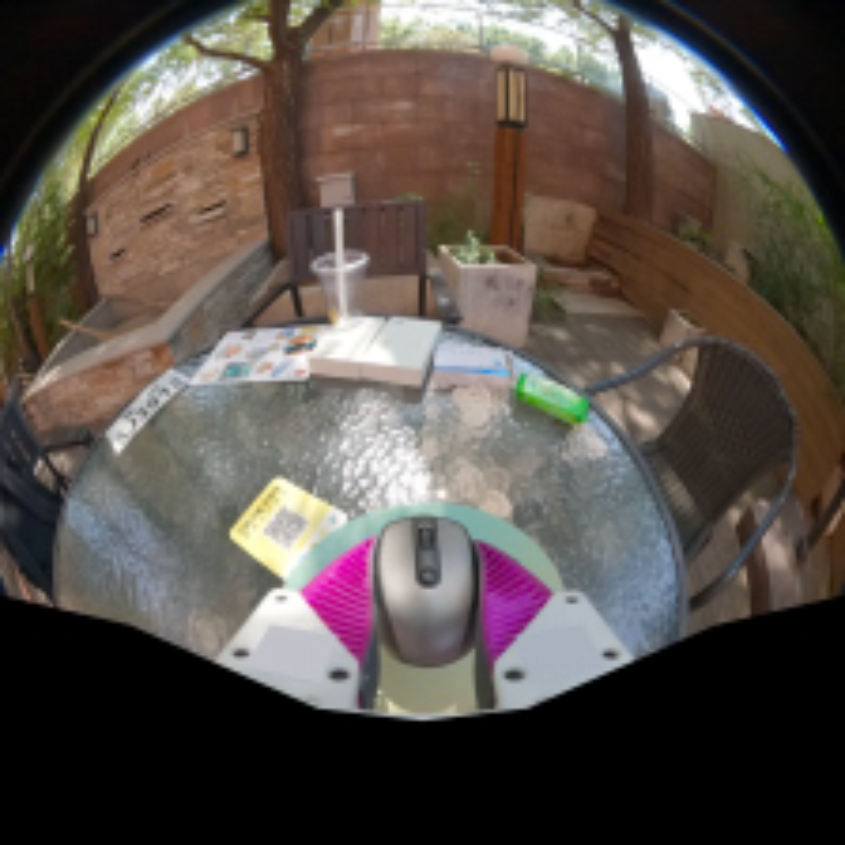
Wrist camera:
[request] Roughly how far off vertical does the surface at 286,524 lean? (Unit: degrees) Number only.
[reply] 90
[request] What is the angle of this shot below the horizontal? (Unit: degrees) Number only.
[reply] 45
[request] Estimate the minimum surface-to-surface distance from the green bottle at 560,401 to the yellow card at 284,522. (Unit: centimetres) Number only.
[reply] 23.9
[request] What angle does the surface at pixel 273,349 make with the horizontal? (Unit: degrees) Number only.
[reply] 1
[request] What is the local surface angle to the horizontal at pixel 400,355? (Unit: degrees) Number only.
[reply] 2
